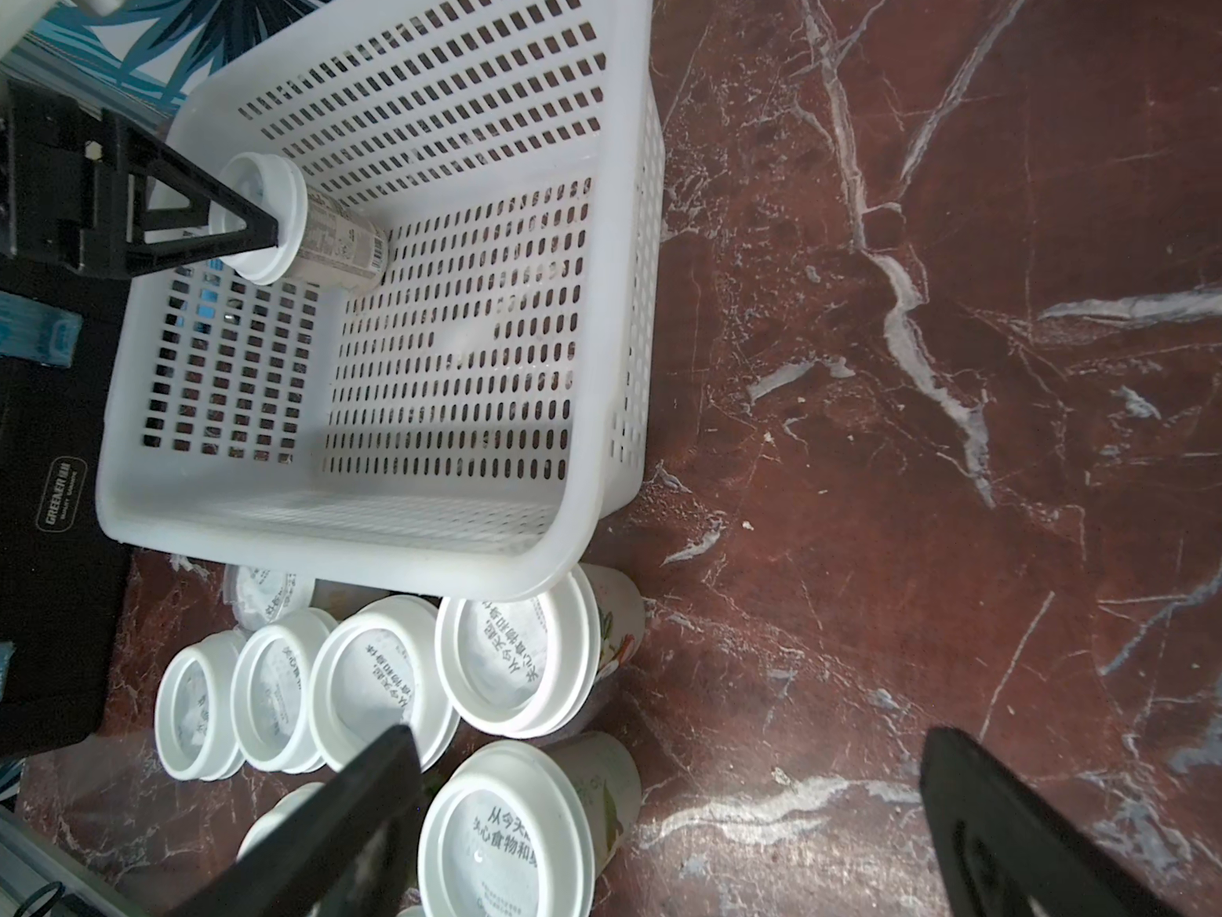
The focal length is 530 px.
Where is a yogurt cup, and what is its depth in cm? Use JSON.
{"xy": [525, 656], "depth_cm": 21.5}
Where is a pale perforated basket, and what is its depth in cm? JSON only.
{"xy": [400, 437], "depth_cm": 35.1}
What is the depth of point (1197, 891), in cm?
17.0
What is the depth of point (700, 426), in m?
0.268
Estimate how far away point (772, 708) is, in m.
0.233
